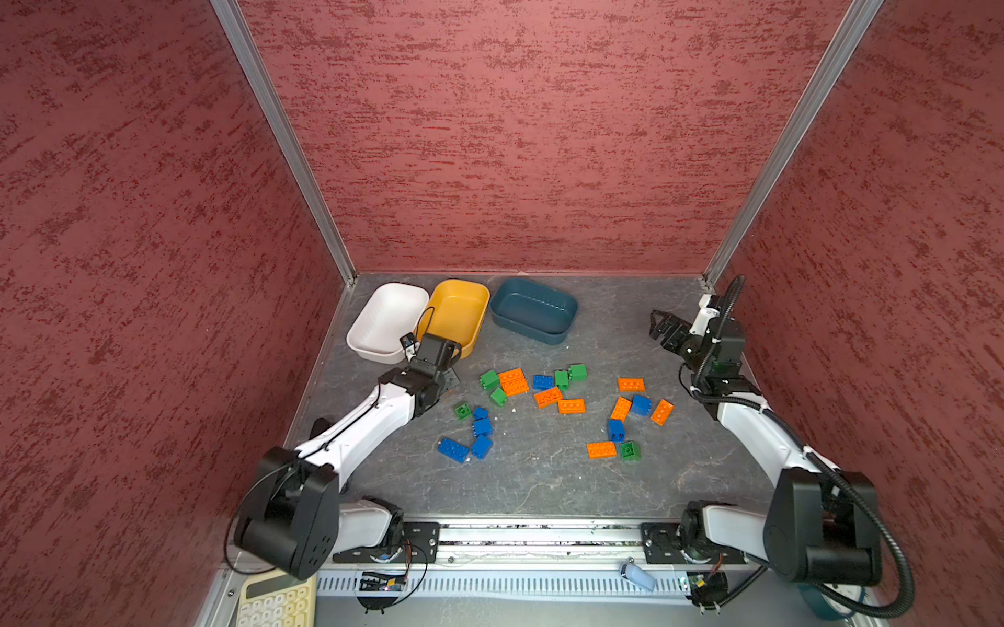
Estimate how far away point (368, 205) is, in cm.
107.3
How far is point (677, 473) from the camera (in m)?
0.85
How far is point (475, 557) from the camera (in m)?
0.74
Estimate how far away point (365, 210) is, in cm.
108.9
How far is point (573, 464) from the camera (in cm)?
86.3
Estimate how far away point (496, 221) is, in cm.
110.1
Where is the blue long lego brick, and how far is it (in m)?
(449, 448), 0.866 m
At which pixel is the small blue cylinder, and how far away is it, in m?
(635, 575), 0.697 m
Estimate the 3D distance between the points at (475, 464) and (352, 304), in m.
0.63
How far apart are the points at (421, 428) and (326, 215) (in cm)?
65.6
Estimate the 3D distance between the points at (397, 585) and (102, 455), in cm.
51.8
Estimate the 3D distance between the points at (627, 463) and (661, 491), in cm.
8.8
